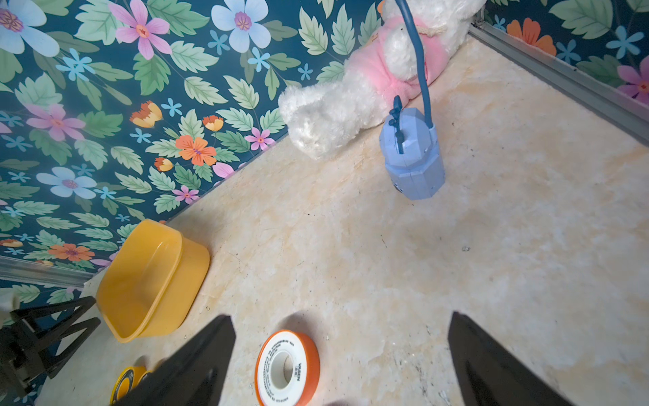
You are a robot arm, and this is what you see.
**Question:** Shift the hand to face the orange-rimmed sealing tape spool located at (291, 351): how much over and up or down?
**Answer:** Go 0.047 m to the left and 0.163 m down.

